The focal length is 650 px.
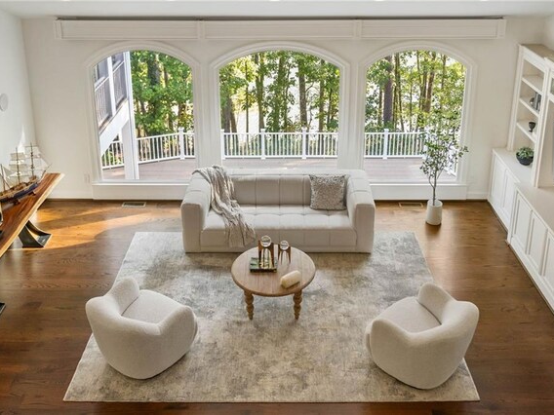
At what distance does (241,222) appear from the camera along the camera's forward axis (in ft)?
22.9

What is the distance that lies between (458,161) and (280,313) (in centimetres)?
396

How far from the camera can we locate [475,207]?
8.49m

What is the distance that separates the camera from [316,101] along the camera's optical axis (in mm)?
8561

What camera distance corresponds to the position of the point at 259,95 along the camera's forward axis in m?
8.59

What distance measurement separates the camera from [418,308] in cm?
532

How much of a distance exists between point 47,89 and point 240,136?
2.56 meters

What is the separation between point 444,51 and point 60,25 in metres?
4.72

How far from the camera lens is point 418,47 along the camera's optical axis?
26.4ft

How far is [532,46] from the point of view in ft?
25.7

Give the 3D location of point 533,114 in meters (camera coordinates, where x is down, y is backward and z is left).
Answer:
(-1.18, -8.15, -3.23)

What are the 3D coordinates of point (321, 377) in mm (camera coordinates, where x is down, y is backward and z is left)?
(1342, -5101, -350)

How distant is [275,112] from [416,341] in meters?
4.69

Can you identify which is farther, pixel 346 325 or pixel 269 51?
pixel 269 51

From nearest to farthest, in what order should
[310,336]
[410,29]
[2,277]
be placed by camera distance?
[310,336]
[2,277]
[410,29]

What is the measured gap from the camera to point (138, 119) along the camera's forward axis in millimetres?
8873

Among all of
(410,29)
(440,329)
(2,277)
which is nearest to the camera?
(440,329)

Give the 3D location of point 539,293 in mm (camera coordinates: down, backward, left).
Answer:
(846, -6332, -2576)

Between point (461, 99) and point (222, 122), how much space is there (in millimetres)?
3155

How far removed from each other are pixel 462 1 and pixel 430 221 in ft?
8.53

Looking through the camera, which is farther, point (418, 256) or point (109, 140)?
point (109, 140)

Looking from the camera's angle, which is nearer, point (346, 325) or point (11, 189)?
point (346, 325)

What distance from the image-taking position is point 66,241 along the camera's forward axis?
24.6 feet
